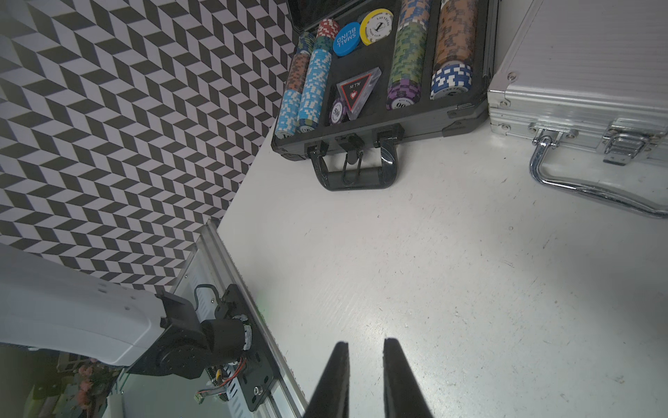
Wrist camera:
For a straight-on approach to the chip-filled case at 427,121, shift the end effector 9.0cm to the right and 5.7cm up.
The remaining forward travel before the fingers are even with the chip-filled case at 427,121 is 21.6cm.
